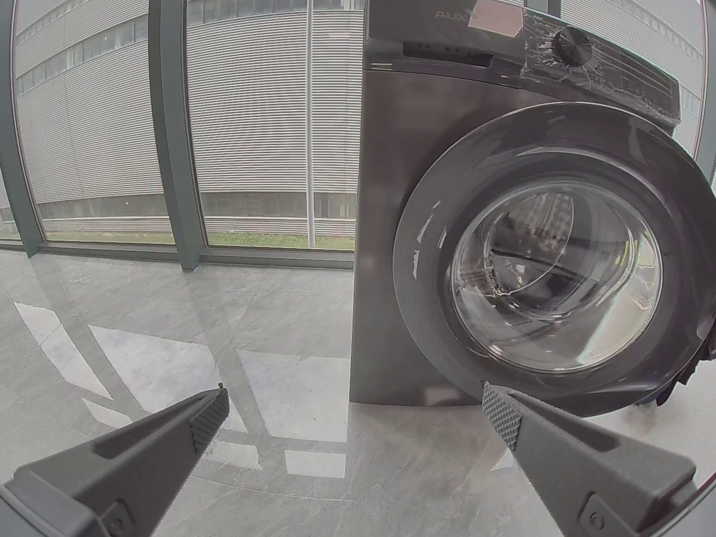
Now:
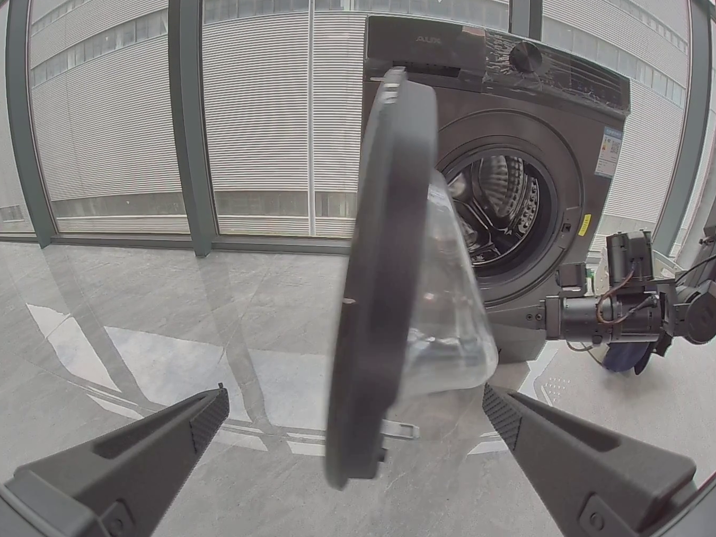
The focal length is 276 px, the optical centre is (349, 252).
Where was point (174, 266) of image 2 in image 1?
[159, 281]
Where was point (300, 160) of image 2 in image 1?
[299, 162]
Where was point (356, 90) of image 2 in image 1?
[357, 91]
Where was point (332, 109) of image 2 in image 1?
[331, 110]
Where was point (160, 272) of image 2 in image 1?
[145, 287]
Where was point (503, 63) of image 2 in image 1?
[545, 52]
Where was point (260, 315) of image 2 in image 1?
[249, 342]
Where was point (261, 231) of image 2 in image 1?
[253, 242]
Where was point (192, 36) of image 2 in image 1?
[175, 30]
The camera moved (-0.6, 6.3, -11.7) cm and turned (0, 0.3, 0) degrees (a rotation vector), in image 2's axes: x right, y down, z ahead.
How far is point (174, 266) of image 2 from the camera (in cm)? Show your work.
In image 1: (159, 281)
Lens distortion: too large to triangulate
Estimated depth ≈ 121.7 cm
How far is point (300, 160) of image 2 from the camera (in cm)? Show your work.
In image 1: (299, 162)
Lens distortion: small
Without the rotation = (299, 162) rotated by (0, -0.3, 0) degrees = (298, 162)
Disparity in x = 298 - 300 = -2 px, too small to triangulate
Estimated depth ≈ 123.3 cm
